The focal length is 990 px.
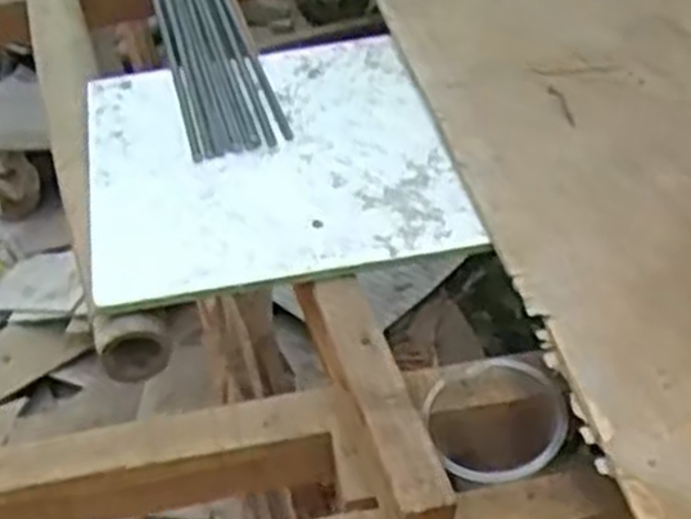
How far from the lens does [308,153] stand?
776 millimetres

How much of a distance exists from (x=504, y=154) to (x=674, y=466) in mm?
288

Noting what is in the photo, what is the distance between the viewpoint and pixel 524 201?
2.314ft

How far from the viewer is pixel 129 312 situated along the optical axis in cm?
65.5

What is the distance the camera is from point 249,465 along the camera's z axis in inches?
25.56

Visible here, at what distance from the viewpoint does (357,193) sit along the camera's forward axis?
73.9 cm

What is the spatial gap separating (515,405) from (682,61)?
1.145 feet

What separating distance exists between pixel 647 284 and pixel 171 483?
333 mm

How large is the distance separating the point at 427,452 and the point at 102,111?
0.431 metres

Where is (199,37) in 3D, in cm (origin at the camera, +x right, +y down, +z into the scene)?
(-13.1, -19.9, 89.5)

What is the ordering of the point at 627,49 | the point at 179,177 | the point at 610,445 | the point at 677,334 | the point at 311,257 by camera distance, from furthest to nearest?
the point at 627,49
the point at 179,177
the point at 311,257
the point at 677,334
the point at 610,445

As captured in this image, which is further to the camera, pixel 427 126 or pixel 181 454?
pixel 427 126

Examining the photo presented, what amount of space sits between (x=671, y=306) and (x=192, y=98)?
1.405ft

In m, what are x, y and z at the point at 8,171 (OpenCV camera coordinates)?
(-0.716, -0.187, 2.107)

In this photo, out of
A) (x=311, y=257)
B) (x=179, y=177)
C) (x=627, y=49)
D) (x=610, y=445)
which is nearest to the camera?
(x=610, y=445)

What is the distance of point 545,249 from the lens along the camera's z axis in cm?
66.4

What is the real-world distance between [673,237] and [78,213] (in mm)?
439

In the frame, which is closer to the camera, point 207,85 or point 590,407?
point 590,407

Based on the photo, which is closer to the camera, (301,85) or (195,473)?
(195,473)

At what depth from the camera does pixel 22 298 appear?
6.709 ft

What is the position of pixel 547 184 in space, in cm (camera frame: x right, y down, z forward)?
(14.7, -5.5, 72.1)

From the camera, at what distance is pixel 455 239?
0.693 m

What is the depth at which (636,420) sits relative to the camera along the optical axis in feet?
1.867
